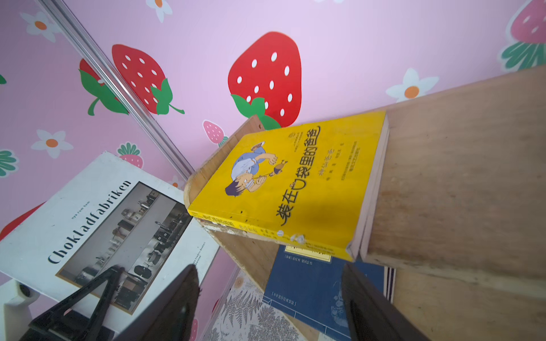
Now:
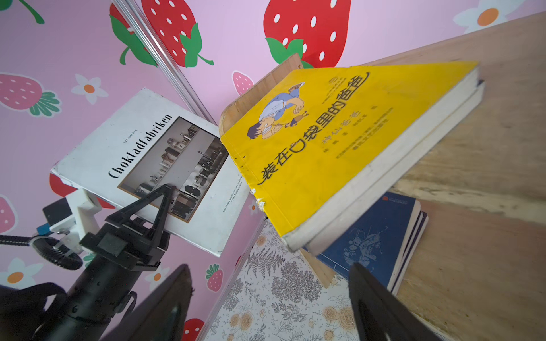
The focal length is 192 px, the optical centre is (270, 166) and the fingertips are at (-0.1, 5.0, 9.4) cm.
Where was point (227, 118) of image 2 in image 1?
[193, 187]
